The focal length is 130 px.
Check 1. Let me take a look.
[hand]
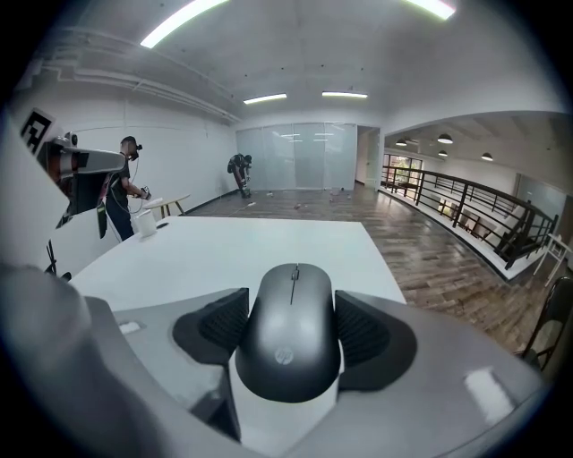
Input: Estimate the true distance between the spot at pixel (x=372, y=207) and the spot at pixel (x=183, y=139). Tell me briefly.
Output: It's about 4.51 metres.
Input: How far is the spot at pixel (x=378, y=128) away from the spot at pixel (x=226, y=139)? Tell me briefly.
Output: I'd say 4.96 metres.
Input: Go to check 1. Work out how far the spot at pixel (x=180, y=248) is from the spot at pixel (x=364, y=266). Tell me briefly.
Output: 0.42 metres
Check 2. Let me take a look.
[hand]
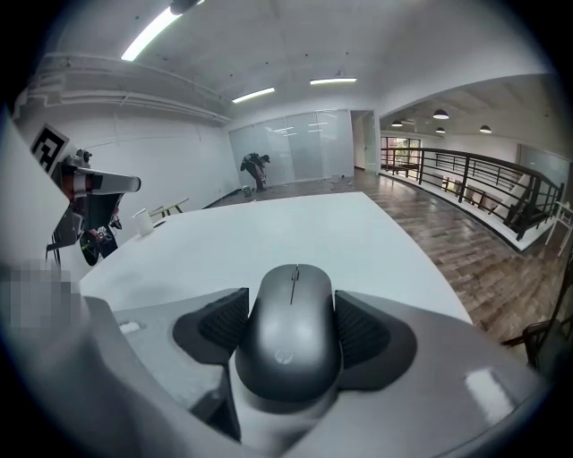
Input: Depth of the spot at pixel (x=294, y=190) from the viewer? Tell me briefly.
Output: I'd say 3.51 metres.
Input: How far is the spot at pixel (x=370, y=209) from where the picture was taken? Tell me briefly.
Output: Maybe 0.26 metres.
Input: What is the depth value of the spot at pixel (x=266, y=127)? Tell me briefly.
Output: The camera is 3.73 metres from the spot at pixel (x=266, y=127).
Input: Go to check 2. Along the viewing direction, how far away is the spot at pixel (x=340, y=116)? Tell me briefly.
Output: The camera is 3.33 metres from the spot at pixel (x=340, y=116).
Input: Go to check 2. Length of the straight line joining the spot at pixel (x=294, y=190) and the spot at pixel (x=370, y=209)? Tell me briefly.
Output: That's roughly 3.39 metres.
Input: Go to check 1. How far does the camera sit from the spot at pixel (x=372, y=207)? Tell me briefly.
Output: Its depth is about 2.71 metres.
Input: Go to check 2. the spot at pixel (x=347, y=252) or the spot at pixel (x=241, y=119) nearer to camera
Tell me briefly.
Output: Should be the spot at pixel (x=347, y=252).
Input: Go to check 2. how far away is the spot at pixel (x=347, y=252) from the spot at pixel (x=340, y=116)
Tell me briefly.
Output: I get 4.91 metres.
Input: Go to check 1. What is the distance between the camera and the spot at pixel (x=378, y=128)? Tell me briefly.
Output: It's 3.39 metres away.
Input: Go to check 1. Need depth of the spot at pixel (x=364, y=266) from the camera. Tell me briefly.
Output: The spot at pixel (x=364, y=266) sits about 0.23 metres away.
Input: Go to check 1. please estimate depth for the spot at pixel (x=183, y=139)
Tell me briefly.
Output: The spot at pixel (x=183, y=139) sits about 2.28 metres away.
